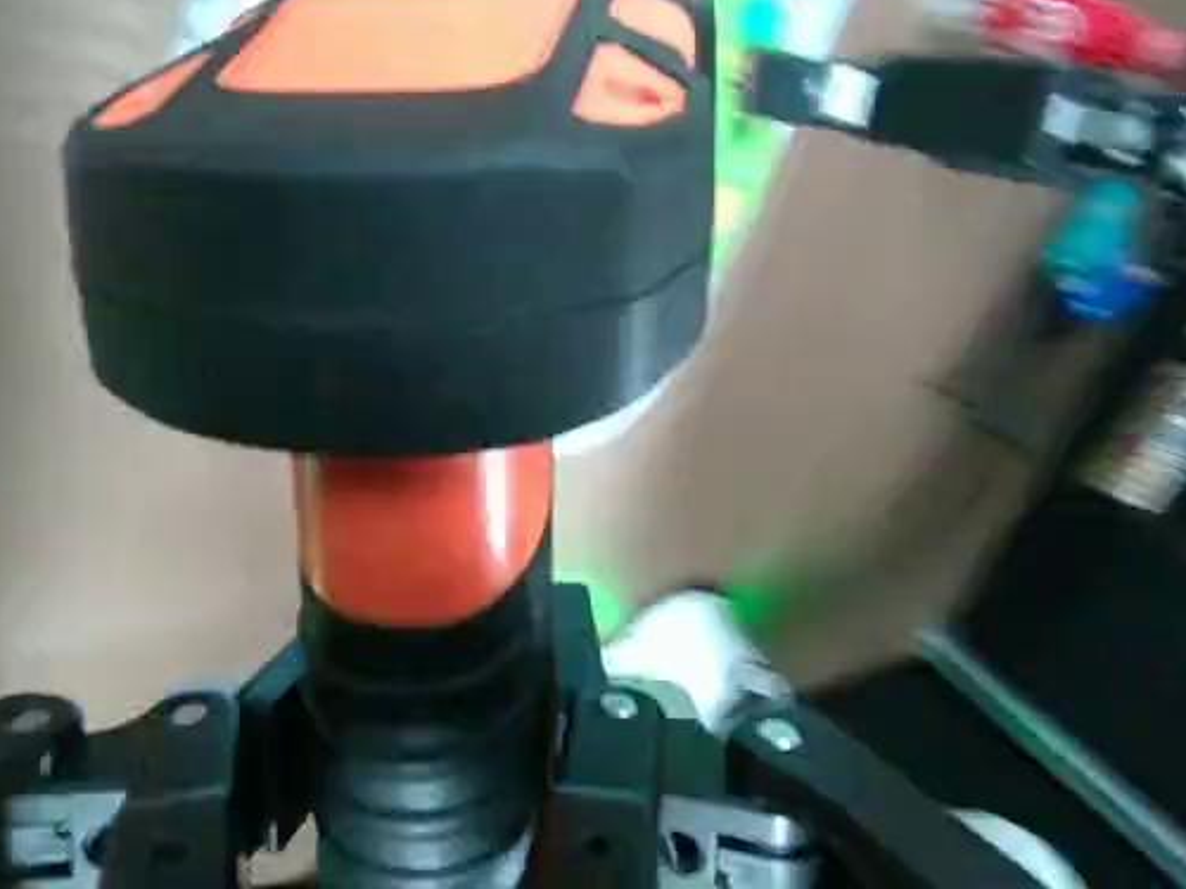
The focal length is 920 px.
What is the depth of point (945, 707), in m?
1.313
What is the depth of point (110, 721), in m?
0.623
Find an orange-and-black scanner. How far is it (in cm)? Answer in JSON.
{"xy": [392, 231], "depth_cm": 7.6}
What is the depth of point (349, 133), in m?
0.077
